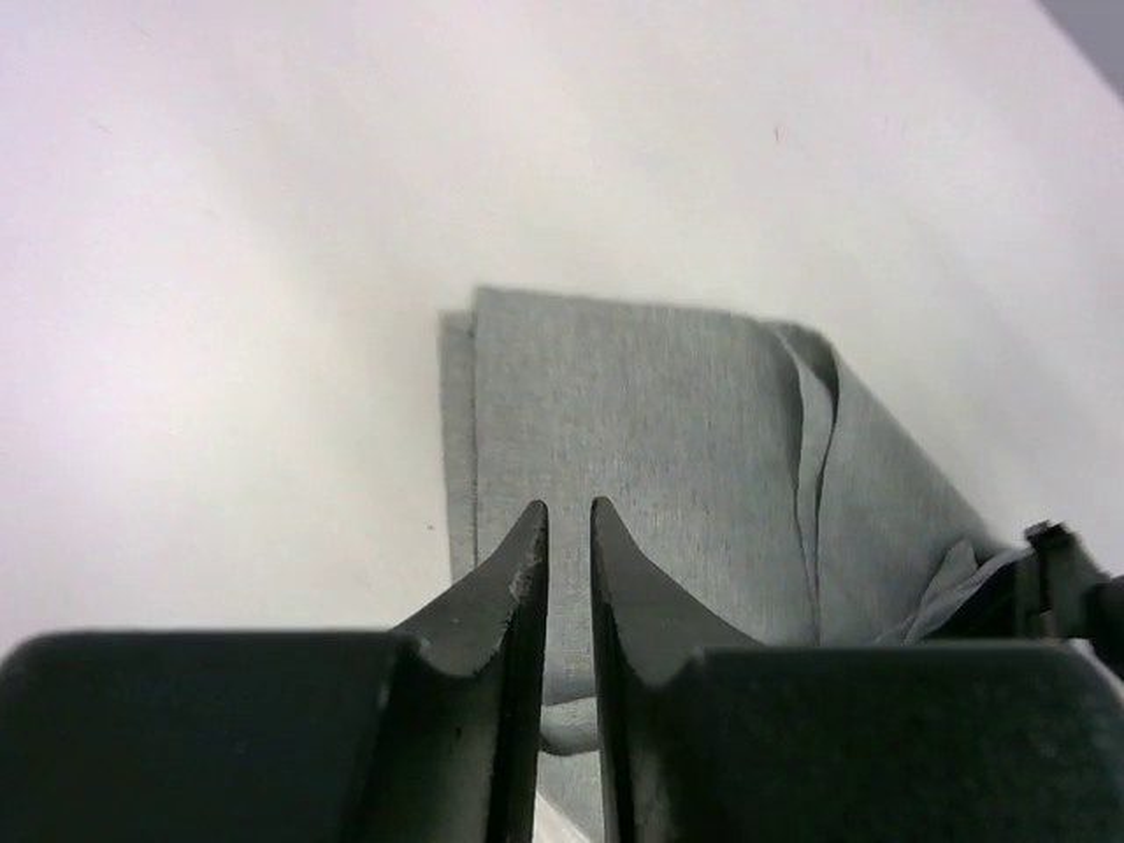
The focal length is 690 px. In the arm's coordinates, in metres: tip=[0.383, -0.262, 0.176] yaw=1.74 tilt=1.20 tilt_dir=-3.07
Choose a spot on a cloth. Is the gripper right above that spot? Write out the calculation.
Cloth: pixel (756, 469)
Spot straight below the gripper: (479, 579)
Gap right in the image ≈ 0.141 m
Gap up in the image ≈ 0.058 m
Image right, in the arm's axes = (cos(yaw), sin(yaw)) = (cos(1.74), sin(1.74)) = (-0.168, 0.986)
Image up, in the arm's axes = (-sin(yaw), cos(yaw)) = (-0.986, -0.168)
Move = gap right · image right + gap up · image up = 0.141 · (-0.168, 0.986) + 0.058 · (-0.986, -0.168) = (-0.081, 0.129) m
Goal = tip + move = (0.383, -0.262) + (-0.081, 0.129) = (0.302, -0.133) m
Length of the move = √((-0.081)² + 0.129²) = 0.152 m
Lined up (within 0.02 m)? 0.152 ≥ 0.02, so no
